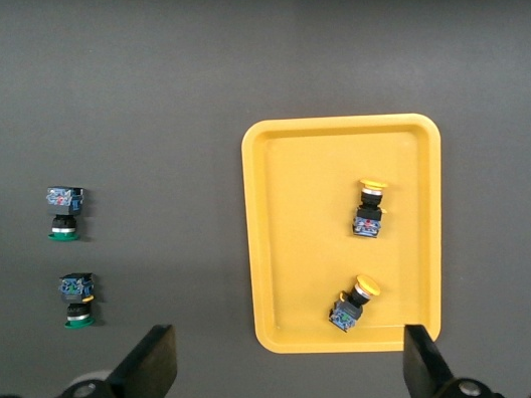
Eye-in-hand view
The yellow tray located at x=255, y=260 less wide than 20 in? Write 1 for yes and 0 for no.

1

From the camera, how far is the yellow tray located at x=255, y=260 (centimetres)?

Depth: 54.9 cm.

